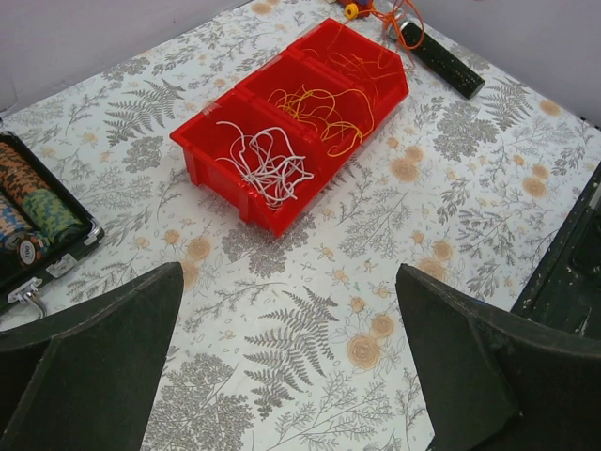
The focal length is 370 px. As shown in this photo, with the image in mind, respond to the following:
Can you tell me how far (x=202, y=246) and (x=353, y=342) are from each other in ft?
0.730

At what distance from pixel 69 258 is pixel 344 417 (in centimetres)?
35.6

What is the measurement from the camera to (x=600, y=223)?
56.0 centimetres

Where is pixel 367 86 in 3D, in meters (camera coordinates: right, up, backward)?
(0.130, 0.247, -0.638)

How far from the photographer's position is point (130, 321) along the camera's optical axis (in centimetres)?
10.2

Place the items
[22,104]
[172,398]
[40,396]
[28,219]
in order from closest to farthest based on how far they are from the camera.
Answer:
[40,396]
[172,398]
[28,219]
[22,104]

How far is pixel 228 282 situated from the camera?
45.5 cm

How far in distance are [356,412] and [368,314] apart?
4.47 inches

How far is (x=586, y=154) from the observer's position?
25.47 inches

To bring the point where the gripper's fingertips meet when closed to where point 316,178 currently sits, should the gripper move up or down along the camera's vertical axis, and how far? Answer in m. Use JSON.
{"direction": "up", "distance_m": 0.085}

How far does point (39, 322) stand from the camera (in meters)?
0.086

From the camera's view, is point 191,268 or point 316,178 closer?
point 191,268

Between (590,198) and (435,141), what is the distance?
26.9cm

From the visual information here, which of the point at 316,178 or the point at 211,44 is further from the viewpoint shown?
the point at 211,44

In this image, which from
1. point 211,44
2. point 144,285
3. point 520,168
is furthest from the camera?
point 211,44

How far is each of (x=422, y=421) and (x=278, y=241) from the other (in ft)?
0.886

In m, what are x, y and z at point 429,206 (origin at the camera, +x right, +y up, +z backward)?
(0.204, 0.034, -0.549)

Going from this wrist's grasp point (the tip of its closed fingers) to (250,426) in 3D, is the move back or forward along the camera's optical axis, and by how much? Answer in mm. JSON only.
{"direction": "forward", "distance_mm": 234}

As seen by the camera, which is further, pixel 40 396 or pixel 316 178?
pixel 316 178

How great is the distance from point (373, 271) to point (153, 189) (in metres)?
0.318

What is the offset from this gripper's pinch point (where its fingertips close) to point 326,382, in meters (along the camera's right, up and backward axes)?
(0.039, -0.155, -0.264)

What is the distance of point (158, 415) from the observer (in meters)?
0.377

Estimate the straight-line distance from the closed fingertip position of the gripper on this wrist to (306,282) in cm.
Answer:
32.3

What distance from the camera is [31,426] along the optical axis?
66 mm

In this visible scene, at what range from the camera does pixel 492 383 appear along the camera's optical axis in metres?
0.079

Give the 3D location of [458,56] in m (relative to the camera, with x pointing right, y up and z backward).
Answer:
(0.337, 0.350, -0.741)

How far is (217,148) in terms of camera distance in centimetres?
53.3
